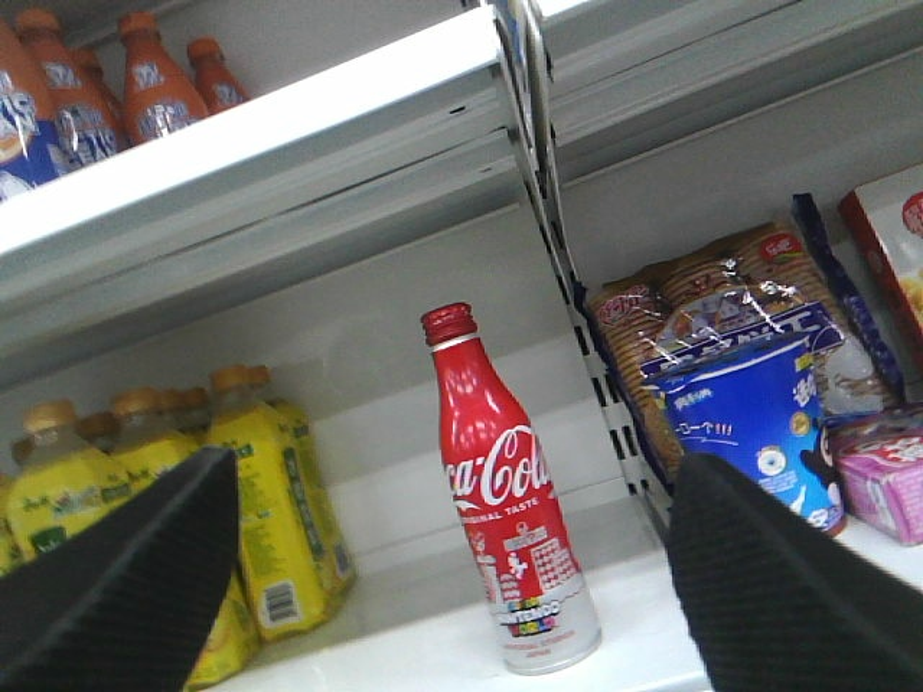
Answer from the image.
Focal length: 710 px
- Do you have the coke in sight? Reply YES or NO.
= YES
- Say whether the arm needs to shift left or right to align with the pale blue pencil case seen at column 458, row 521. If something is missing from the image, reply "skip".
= skip
